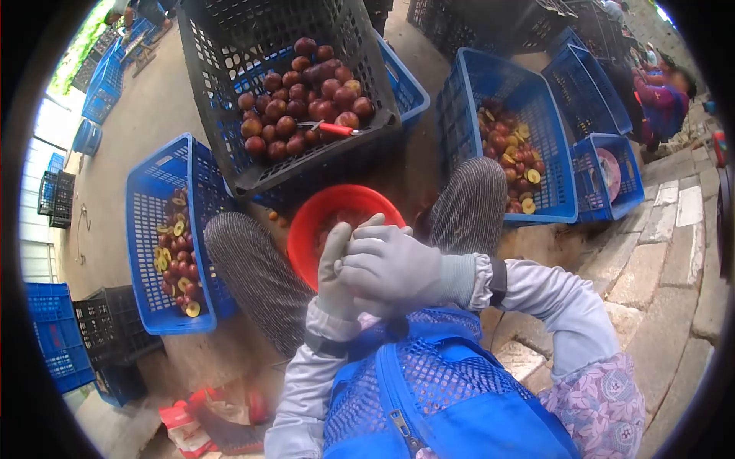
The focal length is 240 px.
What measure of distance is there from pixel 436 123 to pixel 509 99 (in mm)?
344

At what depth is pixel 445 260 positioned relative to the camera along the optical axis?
0.263m

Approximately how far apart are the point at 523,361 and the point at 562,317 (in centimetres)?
46.0

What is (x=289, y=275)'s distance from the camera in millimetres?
390

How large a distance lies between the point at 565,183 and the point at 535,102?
0.339 metres

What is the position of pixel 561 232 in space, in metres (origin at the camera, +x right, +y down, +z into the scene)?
(0.832, 0.021, 0.821)

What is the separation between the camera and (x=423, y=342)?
0.693 feet

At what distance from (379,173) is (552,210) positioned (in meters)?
0.617

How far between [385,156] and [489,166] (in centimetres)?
43.2

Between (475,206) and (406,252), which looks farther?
(475,206)

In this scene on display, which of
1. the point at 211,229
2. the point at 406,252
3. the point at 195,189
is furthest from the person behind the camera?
the point at 195,189

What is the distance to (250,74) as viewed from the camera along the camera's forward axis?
1.570 feet

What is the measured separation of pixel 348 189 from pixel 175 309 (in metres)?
0.770

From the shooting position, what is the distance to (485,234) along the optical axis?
1.163ft

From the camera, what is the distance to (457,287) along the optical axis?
245 millimetres

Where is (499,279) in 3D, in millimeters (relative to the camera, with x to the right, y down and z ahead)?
(139, 60, 240)

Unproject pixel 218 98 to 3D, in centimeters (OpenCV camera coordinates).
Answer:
(-34.5, -27.8, 36.1)

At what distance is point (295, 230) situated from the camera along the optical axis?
21.03 inches

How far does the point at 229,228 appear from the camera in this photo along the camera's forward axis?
1.071 ft

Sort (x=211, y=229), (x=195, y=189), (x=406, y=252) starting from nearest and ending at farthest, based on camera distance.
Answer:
(x=406, y=252) < (x=211, y=229) < (x=195, y=189)

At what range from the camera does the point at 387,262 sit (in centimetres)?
23.7
